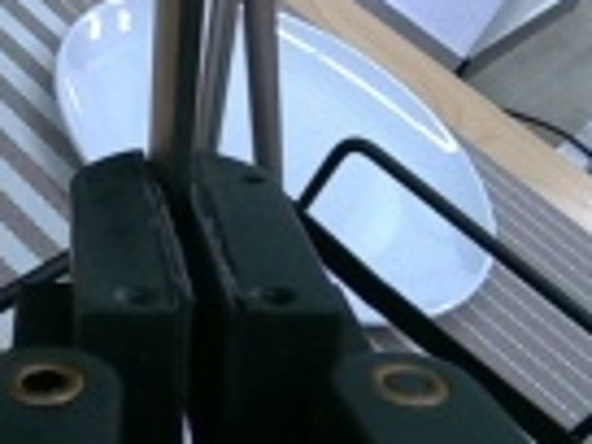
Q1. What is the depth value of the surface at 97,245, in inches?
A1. Roughly 3.4 inches

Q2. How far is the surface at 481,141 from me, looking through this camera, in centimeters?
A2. Roughly 52.3 centimeters

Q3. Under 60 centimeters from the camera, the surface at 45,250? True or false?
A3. True

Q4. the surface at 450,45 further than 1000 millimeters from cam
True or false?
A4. True

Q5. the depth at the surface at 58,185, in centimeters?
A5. Roughly 35.3 centimeters

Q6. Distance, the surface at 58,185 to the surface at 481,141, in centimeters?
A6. Roughly 25.1 centimeters

